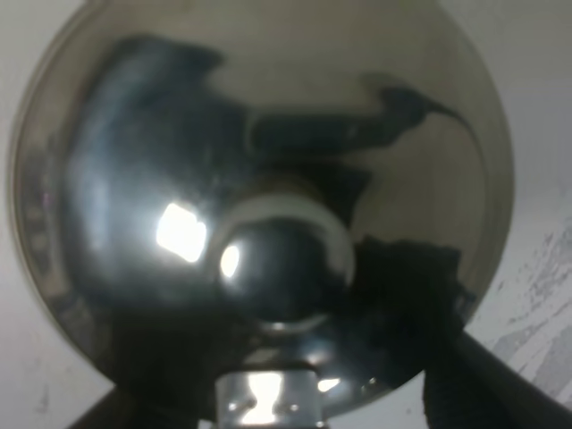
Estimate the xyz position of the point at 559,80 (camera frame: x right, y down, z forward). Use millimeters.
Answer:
(84, -42, 170)

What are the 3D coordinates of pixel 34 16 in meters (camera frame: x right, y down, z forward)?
(-0.072, -0.056, 0.156)

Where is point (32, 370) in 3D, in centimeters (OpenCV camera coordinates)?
(-8.7, 5.3, 18.7)

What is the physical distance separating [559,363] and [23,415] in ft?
0.626

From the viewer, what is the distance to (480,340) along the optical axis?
193mm

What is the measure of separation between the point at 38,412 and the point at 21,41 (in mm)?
124

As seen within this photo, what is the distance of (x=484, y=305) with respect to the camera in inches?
7.45

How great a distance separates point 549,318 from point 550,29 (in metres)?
0.097

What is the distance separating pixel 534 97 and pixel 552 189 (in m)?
0.031

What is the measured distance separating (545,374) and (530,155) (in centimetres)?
8.2

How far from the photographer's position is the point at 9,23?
0.511ft

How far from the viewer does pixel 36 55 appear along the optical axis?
0.519ft

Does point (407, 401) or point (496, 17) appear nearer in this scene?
point (496, 17)

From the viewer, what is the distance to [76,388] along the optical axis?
0.622 ft

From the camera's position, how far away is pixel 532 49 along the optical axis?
0.546ft

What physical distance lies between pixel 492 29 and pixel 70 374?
0.176 m

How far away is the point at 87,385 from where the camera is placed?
0.190 m

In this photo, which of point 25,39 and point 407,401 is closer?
point 25,39

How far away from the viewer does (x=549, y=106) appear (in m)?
0.172

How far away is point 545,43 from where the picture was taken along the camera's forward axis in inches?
6.54
